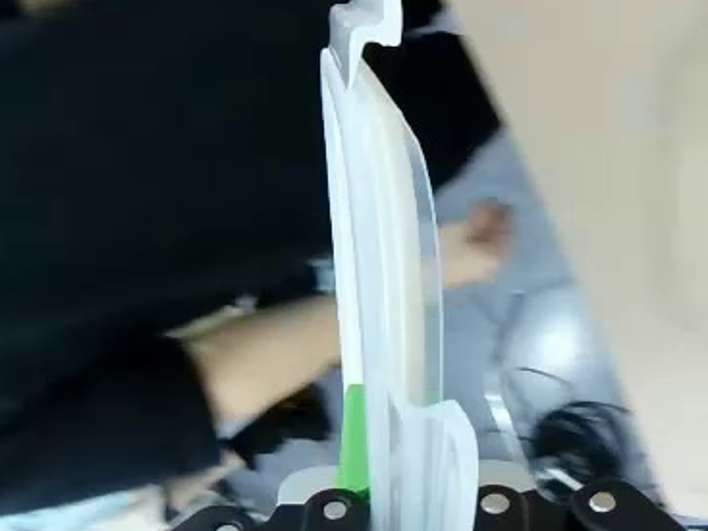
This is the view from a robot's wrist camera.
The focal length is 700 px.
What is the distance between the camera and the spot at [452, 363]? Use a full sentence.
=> In camera coordinates, the spot at [452, 363] has a depth of 2147 millimeters.
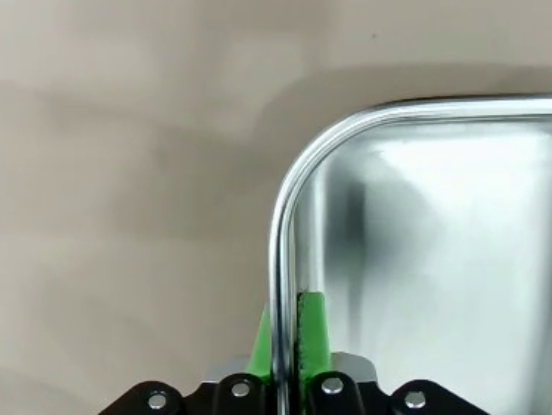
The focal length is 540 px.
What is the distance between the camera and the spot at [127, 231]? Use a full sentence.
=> In camera coordinates, the spot at [127, 231] has a depth of 170 millimeters.
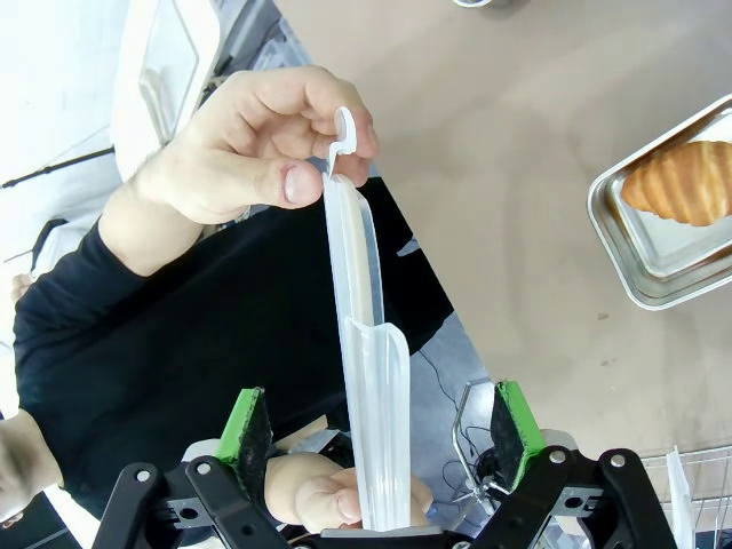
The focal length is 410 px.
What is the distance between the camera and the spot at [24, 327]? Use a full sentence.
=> In camera coordinates, the spot at [24, 327] has a depth of 402 millimeters.
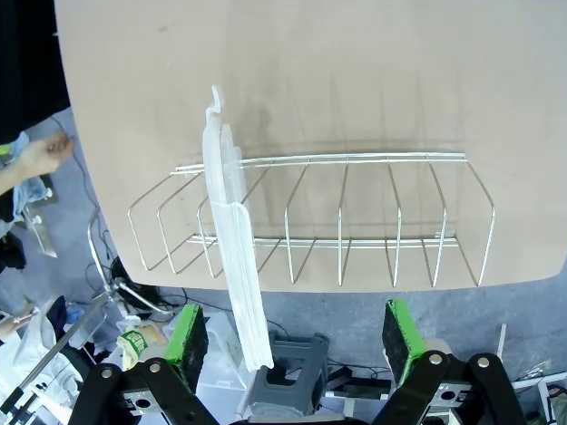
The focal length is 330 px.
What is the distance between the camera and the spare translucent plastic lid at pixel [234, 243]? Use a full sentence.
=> In camera coordinates, the spare translucent plastic lid at pixel [234, 243] has a depth of 172 millimeters.
